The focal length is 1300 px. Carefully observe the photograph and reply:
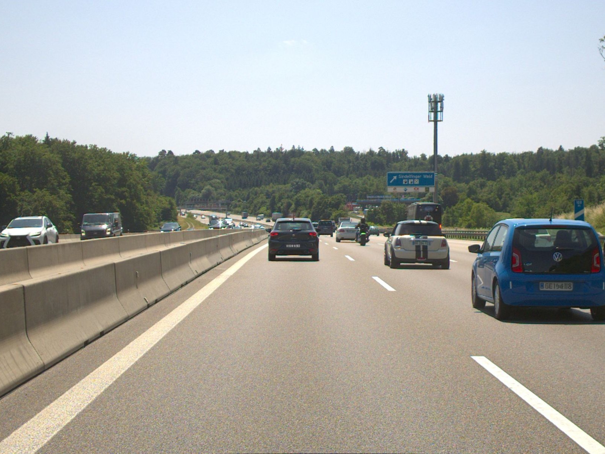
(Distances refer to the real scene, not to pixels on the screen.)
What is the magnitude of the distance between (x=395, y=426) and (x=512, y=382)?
2646mm

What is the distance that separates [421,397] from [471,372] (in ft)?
5.95

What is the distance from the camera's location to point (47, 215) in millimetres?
56882

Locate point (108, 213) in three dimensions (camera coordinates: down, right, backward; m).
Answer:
(-0.83, -11.78, -78.85)

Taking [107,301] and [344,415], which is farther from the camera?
[107,301]

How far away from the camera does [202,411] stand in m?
9.87

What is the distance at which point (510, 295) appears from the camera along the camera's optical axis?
1833 cm

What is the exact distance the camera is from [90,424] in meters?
9.32

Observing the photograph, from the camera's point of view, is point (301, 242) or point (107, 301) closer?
point (107, 301)

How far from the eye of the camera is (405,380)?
11891 mm

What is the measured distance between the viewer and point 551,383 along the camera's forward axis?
11.7 metres

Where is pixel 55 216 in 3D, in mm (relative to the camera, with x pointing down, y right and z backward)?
(-475, -10816, -56964)

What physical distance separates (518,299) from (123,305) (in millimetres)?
5357

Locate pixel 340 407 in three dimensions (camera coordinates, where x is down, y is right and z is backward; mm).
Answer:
(1406, 301, -10159)

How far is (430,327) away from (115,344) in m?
4.51

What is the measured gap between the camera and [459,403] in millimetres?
10409

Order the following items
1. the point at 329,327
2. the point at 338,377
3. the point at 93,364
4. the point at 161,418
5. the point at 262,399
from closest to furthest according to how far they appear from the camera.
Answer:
1. the point at 161,418
2. the point at 262,399
3. the point at 338,377
4. the point at 93,364
5. the point at 329,327

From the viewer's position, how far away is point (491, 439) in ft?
28.6

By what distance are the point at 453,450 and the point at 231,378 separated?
387cm

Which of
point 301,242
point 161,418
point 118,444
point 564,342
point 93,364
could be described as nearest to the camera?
point 118,444

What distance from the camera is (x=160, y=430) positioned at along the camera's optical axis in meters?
9.05

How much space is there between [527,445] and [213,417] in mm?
2359

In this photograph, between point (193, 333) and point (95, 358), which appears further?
point (193, 333)
